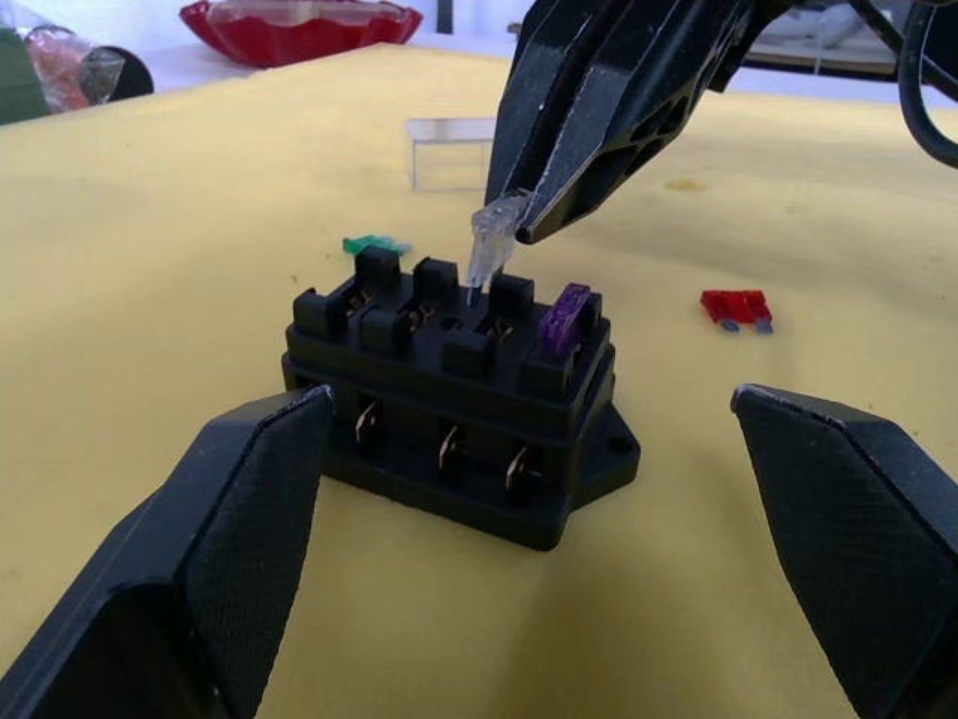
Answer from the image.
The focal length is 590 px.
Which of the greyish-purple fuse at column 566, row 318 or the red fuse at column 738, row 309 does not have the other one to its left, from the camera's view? the greyish-purple fuse
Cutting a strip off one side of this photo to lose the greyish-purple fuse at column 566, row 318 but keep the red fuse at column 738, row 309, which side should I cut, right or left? left
